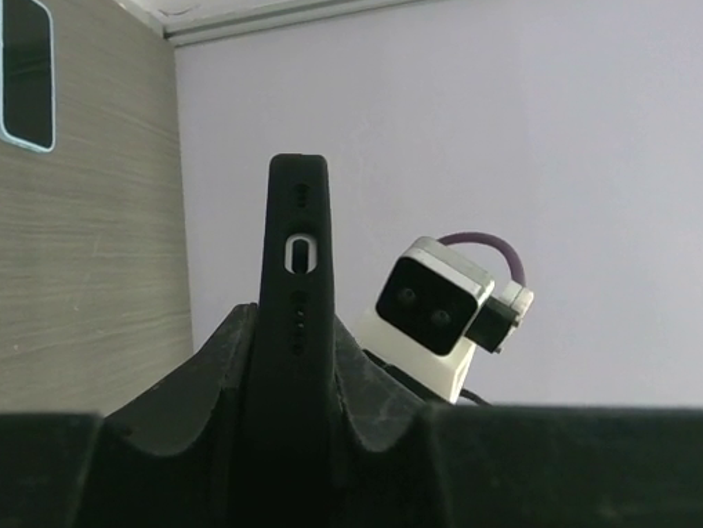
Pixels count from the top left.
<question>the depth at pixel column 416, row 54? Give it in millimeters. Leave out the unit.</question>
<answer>867</answer>
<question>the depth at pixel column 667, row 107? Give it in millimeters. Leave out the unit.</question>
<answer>824</answer>
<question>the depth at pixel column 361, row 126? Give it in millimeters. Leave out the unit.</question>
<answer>880</answer>
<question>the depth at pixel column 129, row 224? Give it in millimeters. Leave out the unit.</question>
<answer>726</answer>
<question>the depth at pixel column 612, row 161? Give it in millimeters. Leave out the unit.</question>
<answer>834</answer>
